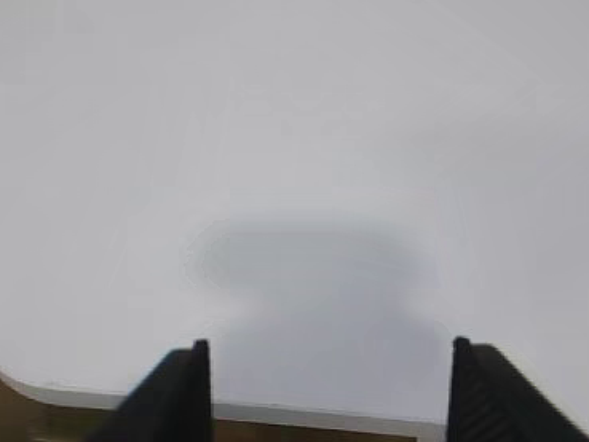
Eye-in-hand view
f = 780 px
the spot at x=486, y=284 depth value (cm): 39
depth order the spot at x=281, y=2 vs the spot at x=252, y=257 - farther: spot at x=281, y=2
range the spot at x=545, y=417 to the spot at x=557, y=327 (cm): 30
